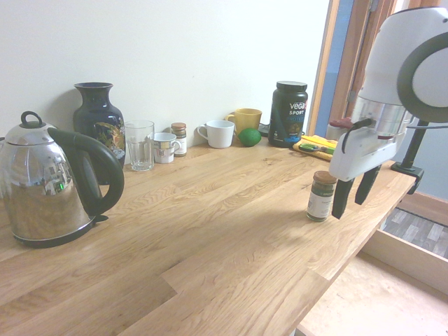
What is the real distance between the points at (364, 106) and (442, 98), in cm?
14.7
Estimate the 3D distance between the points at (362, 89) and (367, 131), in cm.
7.3
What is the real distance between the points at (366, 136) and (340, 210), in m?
0.157
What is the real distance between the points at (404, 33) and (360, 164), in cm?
19.8
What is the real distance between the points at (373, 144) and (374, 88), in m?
0.092
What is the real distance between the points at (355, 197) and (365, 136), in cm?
20.2
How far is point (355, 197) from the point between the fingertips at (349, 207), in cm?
4.1
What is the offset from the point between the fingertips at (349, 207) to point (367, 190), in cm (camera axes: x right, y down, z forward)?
3.8, -3.5, 0.4
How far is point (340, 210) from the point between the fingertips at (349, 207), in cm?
5.2
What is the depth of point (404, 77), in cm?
33.7
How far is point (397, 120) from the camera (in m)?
0.429
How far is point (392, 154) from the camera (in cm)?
53.5
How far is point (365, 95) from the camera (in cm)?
44.5
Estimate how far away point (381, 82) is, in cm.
42.1
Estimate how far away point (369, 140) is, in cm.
43.4
